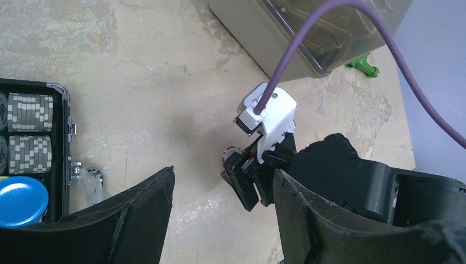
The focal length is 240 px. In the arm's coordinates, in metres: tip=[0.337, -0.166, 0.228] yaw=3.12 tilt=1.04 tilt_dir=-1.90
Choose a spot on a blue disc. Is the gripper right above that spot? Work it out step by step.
Blue disc: pixel (23, 191)
Going straight down, the gripper lands at: (158, 167)
Gap right in the picture ≈ -0.138 m
Gap up in the picture ≈ -0.023 m
Picture right, in the arm's axes = (cos(yaw), sin(yaw)) = (cos(3.12), sin(3.12)) = (-1.000, 0.022)
Picture up, in the arm's axes = (-sin(yaw), cos(yaw)) = (-0.022, -1.000)
Move = gap right × picture right + gap up × picture up = -0.138 × (-1.000, 0.022) + (-0.023) × (-0.022, -1.000) = (0.139, 0.020) m
Target = tip + move = (0.337, -0.166) + (0.139, 0.020) = (0.476, -0.146) m
Distance to move = √(0.139² + 0.020²) = 0.140 m
Lined up (within 0.02 m)? 0.140 ≥ 0.02, so no
